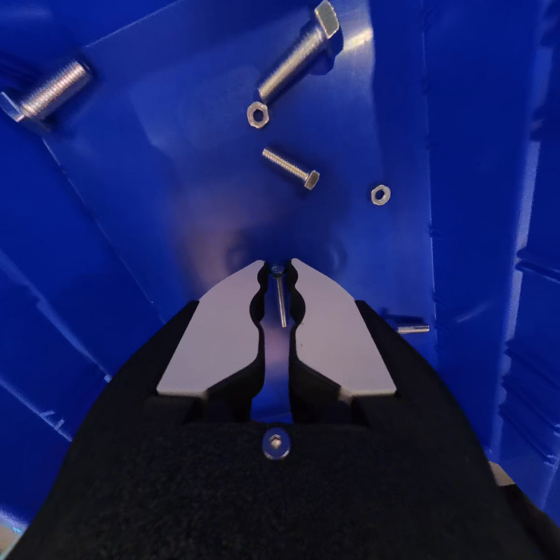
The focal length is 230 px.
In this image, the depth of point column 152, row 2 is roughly 9 centimetres.
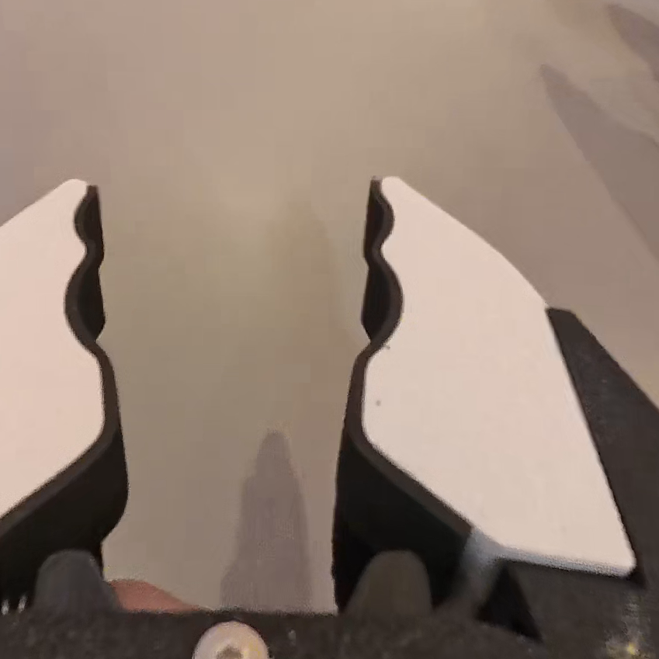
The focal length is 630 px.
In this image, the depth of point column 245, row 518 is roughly 21 centimetres.
